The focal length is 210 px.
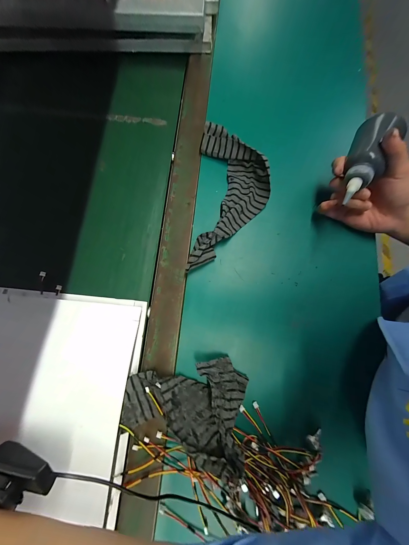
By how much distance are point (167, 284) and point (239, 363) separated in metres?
0.367

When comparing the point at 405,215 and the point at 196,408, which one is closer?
the point at 196,408

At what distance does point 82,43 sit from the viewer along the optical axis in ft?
1.355

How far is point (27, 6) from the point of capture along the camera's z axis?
36.9 cm

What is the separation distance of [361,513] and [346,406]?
0.373 feet

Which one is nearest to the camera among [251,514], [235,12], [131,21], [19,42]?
[251,514]

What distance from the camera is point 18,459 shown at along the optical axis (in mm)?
203

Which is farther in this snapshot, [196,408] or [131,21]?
[131,21]

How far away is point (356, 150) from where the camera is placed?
0.327 m

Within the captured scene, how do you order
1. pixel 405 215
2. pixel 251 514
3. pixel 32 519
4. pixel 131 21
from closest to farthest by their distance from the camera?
pixel 32 519 < pixel 251 514 < pixel 405 215 < pixel 131 21

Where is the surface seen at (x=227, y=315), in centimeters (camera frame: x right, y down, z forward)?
(6.5, 12.3, 58.7)

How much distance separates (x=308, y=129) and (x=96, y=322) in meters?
0.519

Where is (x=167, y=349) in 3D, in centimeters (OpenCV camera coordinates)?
(-5.5, 11.6, 31.1)

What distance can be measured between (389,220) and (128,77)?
564mm

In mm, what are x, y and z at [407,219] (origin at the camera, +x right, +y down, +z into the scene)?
(300, -79, 303)

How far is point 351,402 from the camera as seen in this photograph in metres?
0.303

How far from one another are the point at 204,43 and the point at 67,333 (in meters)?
0.598

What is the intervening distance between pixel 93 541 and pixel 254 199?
42.4cm

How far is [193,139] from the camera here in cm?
38.5

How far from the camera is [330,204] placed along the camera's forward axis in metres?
0.303

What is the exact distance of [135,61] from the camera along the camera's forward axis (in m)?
0.429

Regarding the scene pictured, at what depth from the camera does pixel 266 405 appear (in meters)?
0.516

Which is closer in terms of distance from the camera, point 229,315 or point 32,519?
point 32,519
